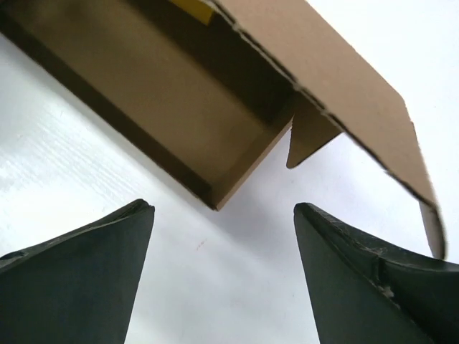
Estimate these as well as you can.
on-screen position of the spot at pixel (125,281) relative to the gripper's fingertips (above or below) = below
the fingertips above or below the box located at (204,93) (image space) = below
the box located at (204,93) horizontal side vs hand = left
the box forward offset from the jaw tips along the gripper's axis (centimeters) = 15.8
